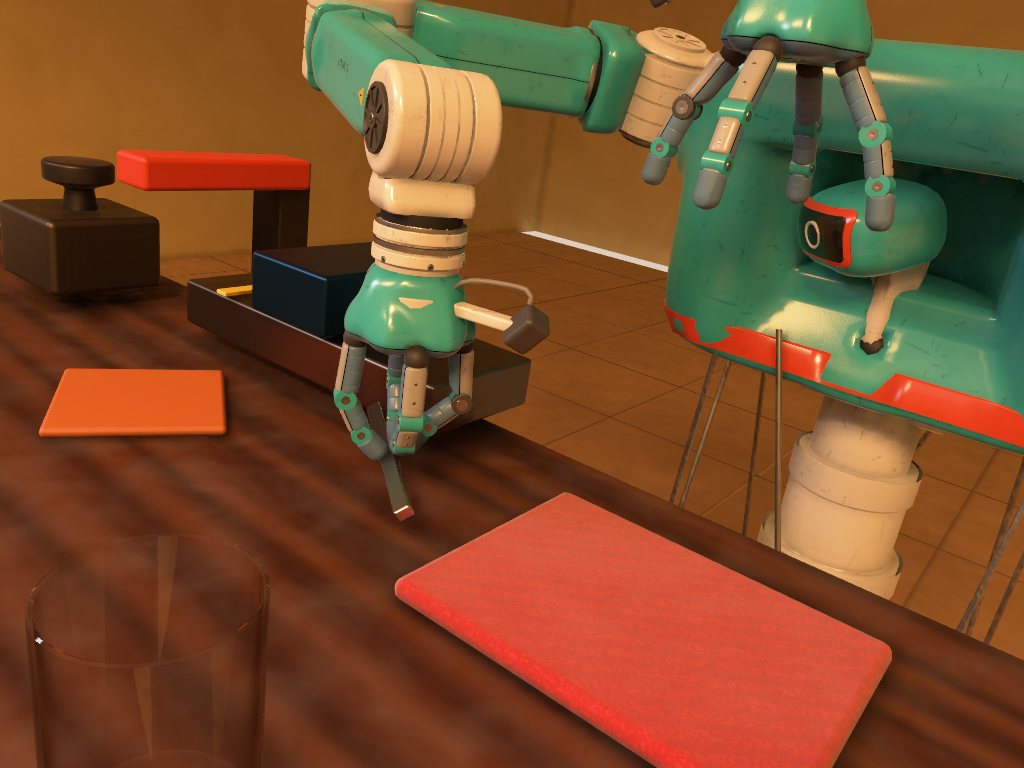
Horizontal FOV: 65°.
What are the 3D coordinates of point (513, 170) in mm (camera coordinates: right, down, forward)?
(11, -1583, 5992)

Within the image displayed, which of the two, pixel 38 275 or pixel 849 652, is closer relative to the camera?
pixel 849 652

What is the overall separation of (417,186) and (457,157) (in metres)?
0.03

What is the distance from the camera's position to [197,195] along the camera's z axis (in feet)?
13.36

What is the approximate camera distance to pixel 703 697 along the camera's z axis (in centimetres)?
40.7

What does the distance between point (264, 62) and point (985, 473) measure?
375.7cm

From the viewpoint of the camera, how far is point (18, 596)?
428 millimetres

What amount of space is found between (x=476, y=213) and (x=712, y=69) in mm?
5435

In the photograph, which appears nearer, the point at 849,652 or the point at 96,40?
the point at 849,652

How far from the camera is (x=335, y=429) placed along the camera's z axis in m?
0.68

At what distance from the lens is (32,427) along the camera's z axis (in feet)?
1.99

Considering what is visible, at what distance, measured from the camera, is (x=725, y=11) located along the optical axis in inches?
205.29

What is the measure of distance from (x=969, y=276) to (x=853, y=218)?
6.80 inches

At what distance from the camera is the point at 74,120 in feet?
11.51

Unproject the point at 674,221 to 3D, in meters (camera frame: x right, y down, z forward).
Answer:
(1.148, -1.148, 5.710)

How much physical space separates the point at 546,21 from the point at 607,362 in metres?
3.37

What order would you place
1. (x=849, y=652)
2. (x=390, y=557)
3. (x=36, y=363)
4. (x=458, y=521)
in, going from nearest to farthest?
(x=849, y=652) → (x=390, y=557) → (x=458, y=521) → (x=36, y=363)

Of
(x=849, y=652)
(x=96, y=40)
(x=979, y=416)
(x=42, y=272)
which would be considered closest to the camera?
(x=849, y=652)

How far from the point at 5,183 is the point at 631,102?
3.45 metres

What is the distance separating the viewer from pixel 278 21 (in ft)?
13.51

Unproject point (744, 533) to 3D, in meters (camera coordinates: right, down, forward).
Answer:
(0.313, 0.201, 1.088)

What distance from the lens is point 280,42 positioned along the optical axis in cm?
416.3
